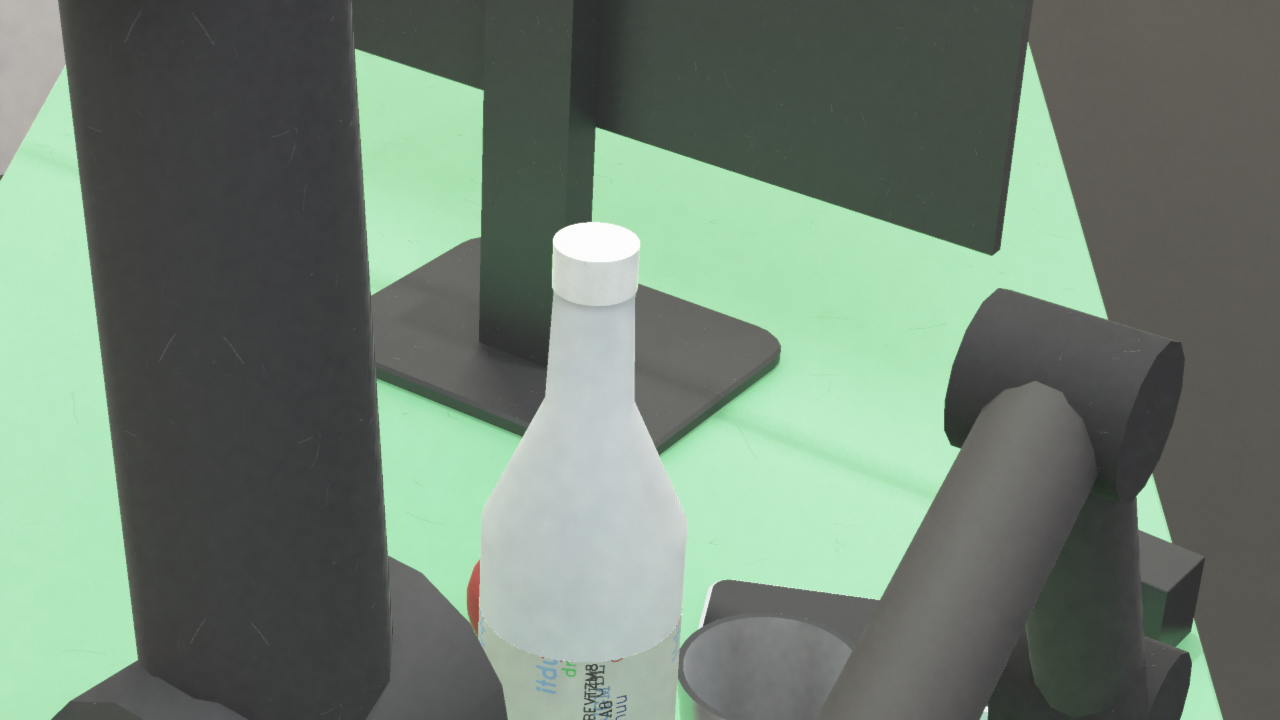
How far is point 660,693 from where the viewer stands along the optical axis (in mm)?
941

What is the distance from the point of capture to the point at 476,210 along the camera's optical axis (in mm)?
1563

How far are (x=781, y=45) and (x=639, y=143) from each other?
1.401ft

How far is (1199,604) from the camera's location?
277.6 cm

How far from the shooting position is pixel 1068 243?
61.52 inches

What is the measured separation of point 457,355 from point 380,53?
0.17 metres

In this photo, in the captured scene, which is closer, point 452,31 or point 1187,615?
point 1187,615

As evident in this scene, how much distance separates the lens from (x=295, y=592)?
72.5cm

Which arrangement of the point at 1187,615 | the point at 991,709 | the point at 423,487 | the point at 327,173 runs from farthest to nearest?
1. the point at 423,487
2. the point at 1187,615
3. the point at 991,709
4. the point at 327,173

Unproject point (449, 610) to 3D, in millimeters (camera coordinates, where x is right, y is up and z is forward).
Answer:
(-60, -79, 797)

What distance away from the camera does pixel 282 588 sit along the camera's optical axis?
0.72m

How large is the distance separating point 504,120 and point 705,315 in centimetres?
18.7

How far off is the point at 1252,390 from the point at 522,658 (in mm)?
2418

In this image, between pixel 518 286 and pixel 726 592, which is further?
pixel 518 286

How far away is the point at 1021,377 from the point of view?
0.78 meters

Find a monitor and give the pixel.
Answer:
[706, 94]

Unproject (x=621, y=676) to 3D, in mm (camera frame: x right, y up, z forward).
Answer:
(-7, -115, 921)

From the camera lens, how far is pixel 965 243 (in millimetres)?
1224
